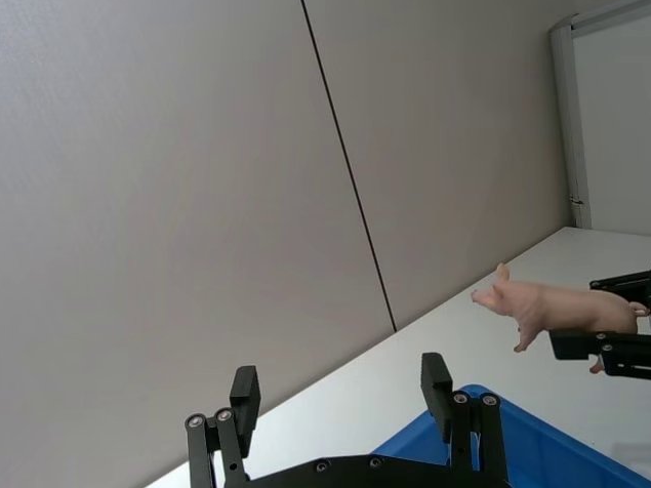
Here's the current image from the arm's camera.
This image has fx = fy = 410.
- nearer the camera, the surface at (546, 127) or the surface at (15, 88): the surface at (15, 88)
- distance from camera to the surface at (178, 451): 48.3cm
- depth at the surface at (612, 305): 23.4cm
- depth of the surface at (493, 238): 68.8cm
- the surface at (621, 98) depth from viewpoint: 59.7cm
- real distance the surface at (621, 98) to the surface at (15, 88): 77.0cm
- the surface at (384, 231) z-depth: 58.1cm
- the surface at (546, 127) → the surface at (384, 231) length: 37.9cm
